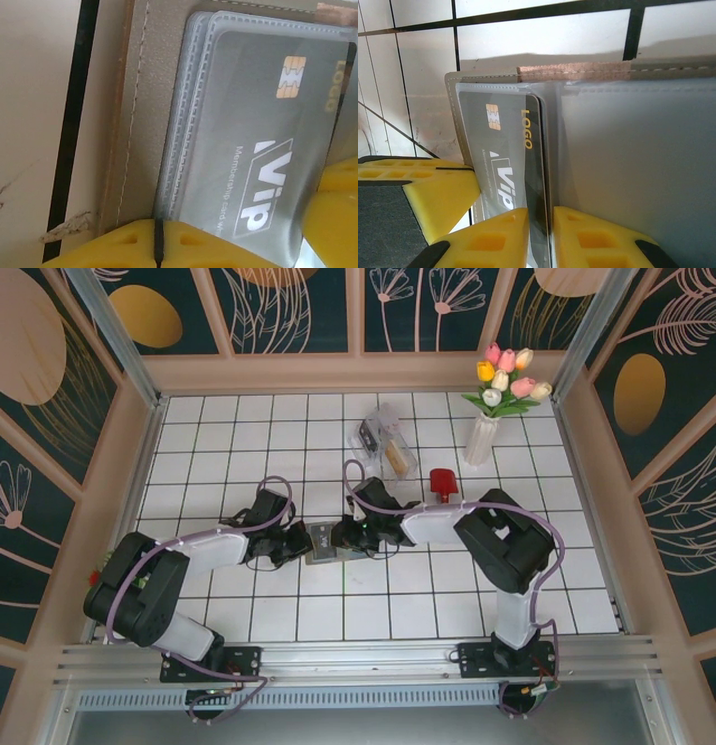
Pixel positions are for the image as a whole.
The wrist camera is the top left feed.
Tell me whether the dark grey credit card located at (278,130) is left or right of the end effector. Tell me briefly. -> My answer: right.
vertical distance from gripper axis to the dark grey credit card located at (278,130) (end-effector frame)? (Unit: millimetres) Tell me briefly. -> I'd say 20 mm up.
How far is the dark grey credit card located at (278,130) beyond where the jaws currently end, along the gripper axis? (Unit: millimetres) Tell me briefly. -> Around 20 mm forward.
